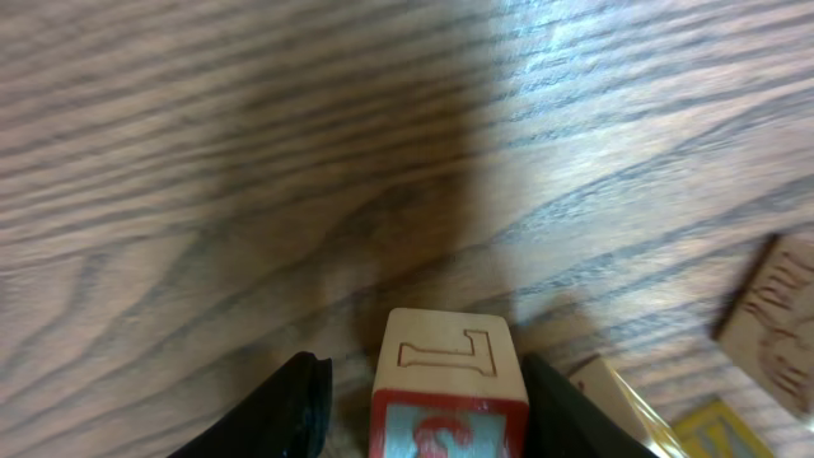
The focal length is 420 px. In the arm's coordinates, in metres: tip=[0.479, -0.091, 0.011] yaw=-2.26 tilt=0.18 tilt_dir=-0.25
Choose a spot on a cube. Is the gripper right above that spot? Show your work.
Cube: pixel (450, 400)
Spot straight below the gripper: (404, 376)
Gap right in the image ≈ 0.010 m
Gap up in the image ≈ 0.008 m (measured in the arm's xy plane; from this camera angle, the point appears below the landing spot)
Image right, in the arm's axes = (cos(yaw), sin(yaw)) = (cos(-2.26), sin(-2.26)) = (-0.636, -0.772)
Image up, in the arm's axes = (-sin(yaw), cos(yaw)) = (0.772, -0.636)
Move = gap right × image right + gap up × image up = 0.010 × (-0.636, -0.772) + 0.008 × (0.772, -0.636) = (0.000, -0.013) m
Target = tip + move = (0.479, -0.091) + (0.000, -0.013) = (0.479, -0.104) m
Length of the move = √(0.000² + (-0.013)²) = 0.013 m
Lined up (within 0.02 m)? 0.013 < 0.02, so yes
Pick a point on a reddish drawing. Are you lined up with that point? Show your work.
Reddish drawing: pixel (476, 360)
Spot straight below the gripper: (404, 376)
Gap right in the image ≈ 0.015 m
Gap up in the image ≈ 0.010 m
Image right, in the arm's axes = (cos(yaw), sin(yaw)) = (cos(-2.26), sin(-2.26)) = (-0.636, -0.772)
Image up, in the arm's axes = (-sin(yaw), cos(yaw)) = (0.772, -0.636)
Move = gap right × image right + gap up × image up = 0.015 × (-0.636, -0.772) + 0.010 × (0.772, -0.636) = (-0.002, -0.018) m
Target = tip + move = (0.479, -0.091) + (-0.002, -0.018) = (0.477, -0.109) m
Length of the move = √((-0.002)² + (-0.018)²) = 0.018 m
Lined up (within 0.02 m)? 0.018 < 0.02, so yes
